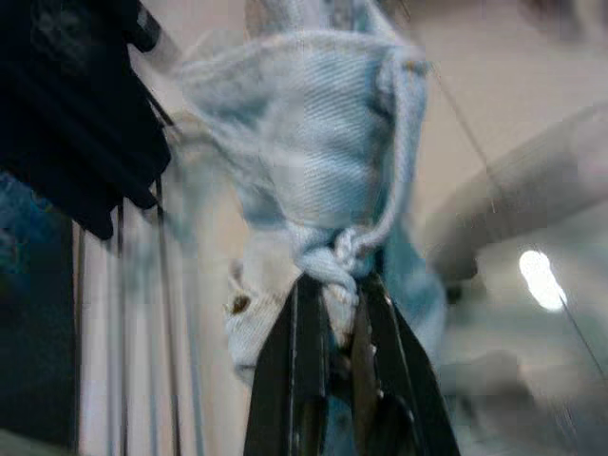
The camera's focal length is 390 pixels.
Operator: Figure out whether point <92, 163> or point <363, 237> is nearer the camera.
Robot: point <363, 237>
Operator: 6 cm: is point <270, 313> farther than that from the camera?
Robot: yep
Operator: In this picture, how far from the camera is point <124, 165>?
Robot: 94.8 cm
